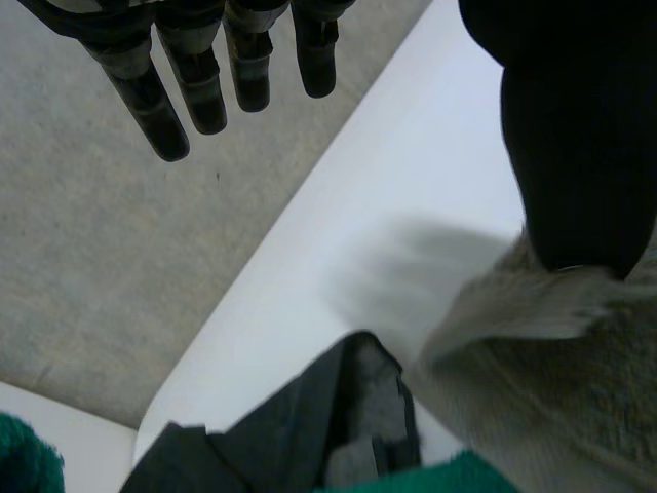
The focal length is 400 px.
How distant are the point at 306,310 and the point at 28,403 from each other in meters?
0.403

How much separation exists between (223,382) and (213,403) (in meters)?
0.021

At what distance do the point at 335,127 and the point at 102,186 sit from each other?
0.310 m

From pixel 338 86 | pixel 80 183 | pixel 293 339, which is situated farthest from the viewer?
pixel 338 86

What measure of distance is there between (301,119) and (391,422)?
0.453 meters

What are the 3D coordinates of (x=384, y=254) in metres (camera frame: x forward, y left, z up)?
(0.294, -0.040, -0.003)

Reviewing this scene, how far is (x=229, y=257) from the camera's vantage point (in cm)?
56.0

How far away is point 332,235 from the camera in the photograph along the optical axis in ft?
1.260

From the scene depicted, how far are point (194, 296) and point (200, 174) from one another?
167 millimetres

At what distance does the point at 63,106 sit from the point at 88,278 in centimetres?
20.6

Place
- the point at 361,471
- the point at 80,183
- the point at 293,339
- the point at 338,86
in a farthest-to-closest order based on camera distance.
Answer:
1. the point at 338,86
2. the point at 80,183
3. the point at 293,339
4. the point at 361,471

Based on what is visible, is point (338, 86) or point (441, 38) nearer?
point (441, 38)

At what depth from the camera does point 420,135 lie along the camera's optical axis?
1.165 ft

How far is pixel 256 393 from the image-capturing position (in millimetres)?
334

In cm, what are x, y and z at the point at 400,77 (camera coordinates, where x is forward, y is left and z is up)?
(48.8, -8.7, 21.0)

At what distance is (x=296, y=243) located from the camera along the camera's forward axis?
1.494 ft

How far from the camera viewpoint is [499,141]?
0.259m

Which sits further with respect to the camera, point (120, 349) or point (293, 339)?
point (120, 349)

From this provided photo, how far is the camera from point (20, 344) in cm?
49.6

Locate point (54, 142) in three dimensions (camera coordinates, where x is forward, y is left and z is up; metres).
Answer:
(0.459, 0.316, 0.124)

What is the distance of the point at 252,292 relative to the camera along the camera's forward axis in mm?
484

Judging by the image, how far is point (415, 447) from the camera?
175 millimetres
